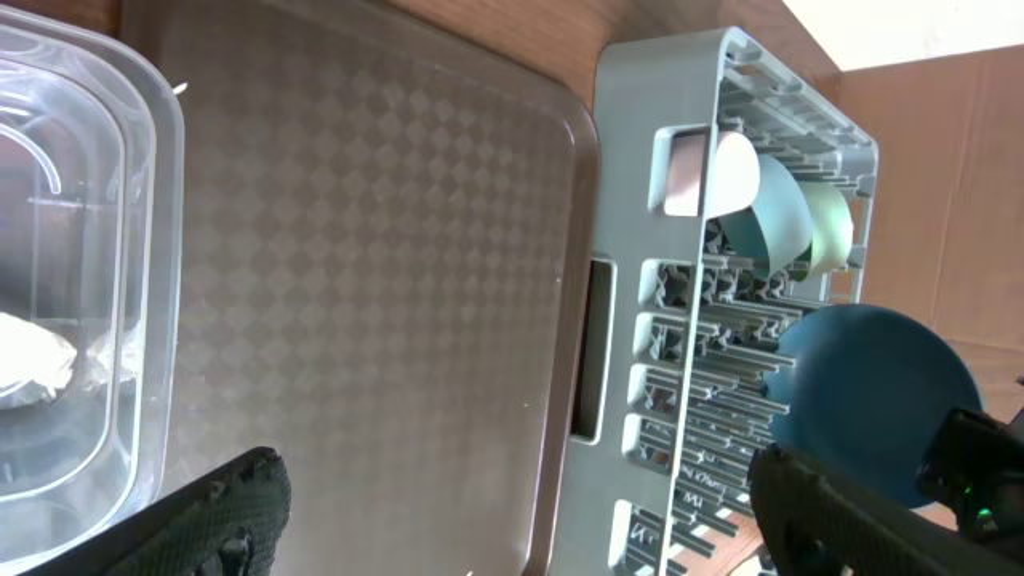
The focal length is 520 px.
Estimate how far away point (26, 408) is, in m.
0.19
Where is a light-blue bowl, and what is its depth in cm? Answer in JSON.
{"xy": [775, 226], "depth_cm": 43.6}
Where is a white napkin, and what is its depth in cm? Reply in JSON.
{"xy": [31, 356], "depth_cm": 18.2}
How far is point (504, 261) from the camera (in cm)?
36.8
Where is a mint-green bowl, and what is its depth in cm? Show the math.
Pixel: (834, 226)
Opposite edges: (820, 274), (828, 184)
Size in the image = √((828 − 820)² + (274 − 184)²) = 90 px
True size ≈ 9.9 cm
Distance from the camera = focal length × true size ÷ size in the image = 520 × 9.9 ÷ 90 = 57.2 cm
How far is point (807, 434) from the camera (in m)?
0.46
